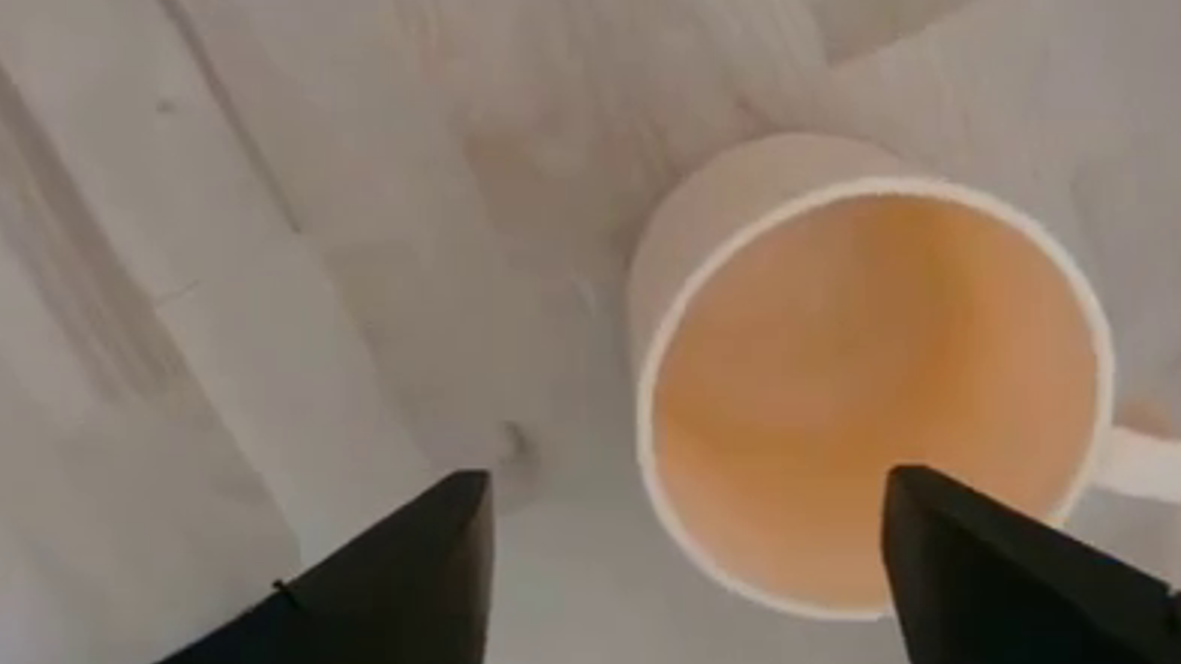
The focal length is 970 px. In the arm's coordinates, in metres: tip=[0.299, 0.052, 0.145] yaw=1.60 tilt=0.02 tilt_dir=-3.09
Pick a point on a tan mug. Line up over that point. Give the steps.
Tan mug: at (872, 325)
Where the gripper would land: (653, 319)
Error right in the picture ≈ 0.064 m
Error up in the picture ≈ -0.028 m
Picture right, in the arm's axes = (cos(yaw), sin(yaw)) = (cos(1.60), sin(1.60)) = (-0.029, 1.000)
Picture up, in the arm's axes = (-sin(yaw), cos(yaw)) = (-1.000, -0.029)
Move = error right × picture right + error up × picture up = 0.064 × (-0.029, 1.000) + (-0.028) × (-1.000, -0.029) = (0.026, 0.065) m
Target = tip + move = (0.299, 0.052) + (0.026, 0.065) = (0.325, 0.117) m
Length of the move = √(0.026² + 0.065²) = 0.070 m
Lined up before the move (within 0.02 m)? 0.070 ≥ 0.02, so no
